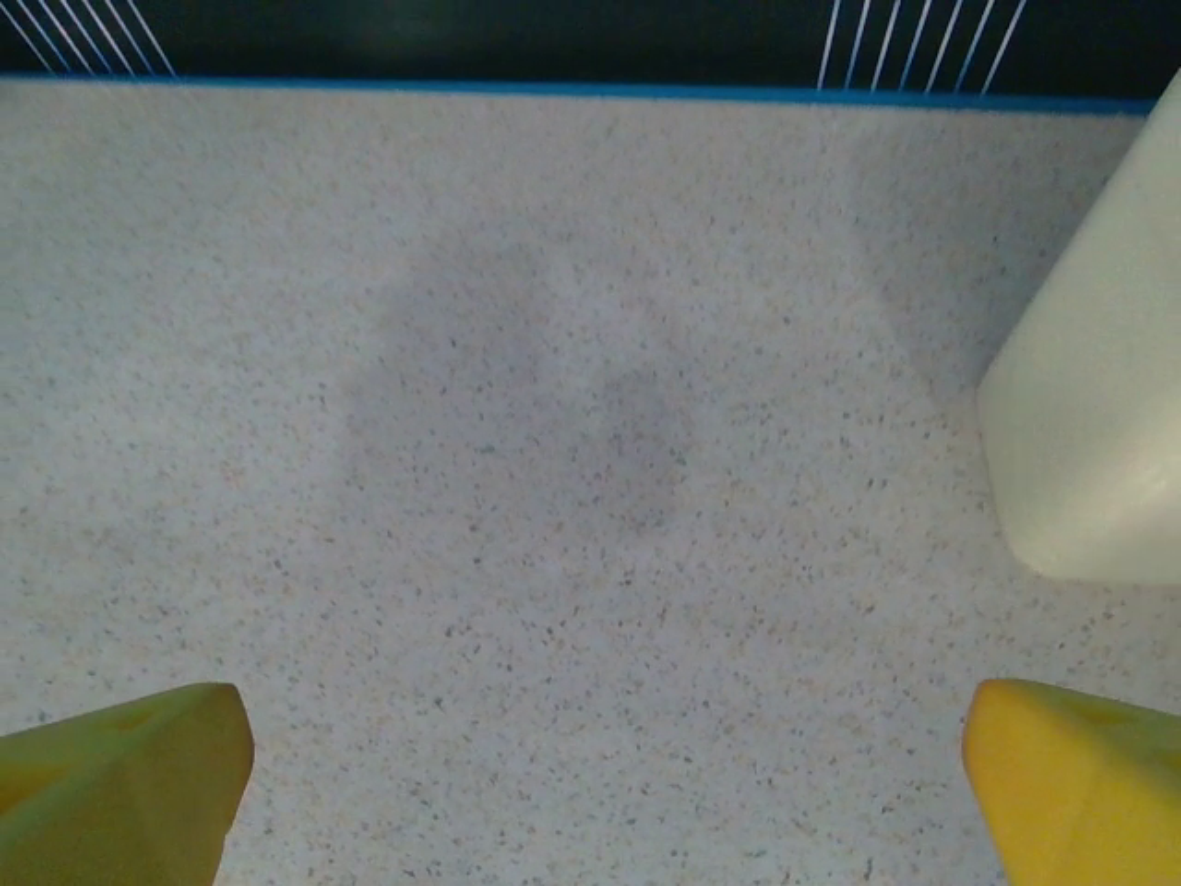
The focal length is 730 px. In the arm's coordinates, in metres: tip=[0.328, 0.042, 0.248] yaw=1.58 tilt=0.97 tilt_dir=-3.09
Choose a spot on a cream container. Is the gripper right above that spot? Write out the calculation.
Cream container: pixel (1098, 407)
Going straight down, the gripper lands at: (637, 809)
Error right in the picture ≈ 0.170 m
Error up in the picture ≈ 0.122 m
Picture right, in the arm's axes = (cos(yaw), sin(yaw)) = (cos(1.58), sin(1.58)) = (-0.009, 1.000)
Picture up, in the arm's axes = (-sin(yaw), cos(yaw)) = (-1.000, -0.009)
Move = error right × picture right + error up × picture up = 0.170 × (-0.009, 1.000) + 0.122 × (-1.000, -0.009) = (-0.124, 0.169) m
New position = tip + move = (0.328, 0.042) + (-0.124, 0.169) = (0.204, 0.211) m
Length of the move = √((-0.124)² + 0.169²) = 0.210 m
Lined up (within 0.02 m)? 0.210 ≥ 0.02, so no
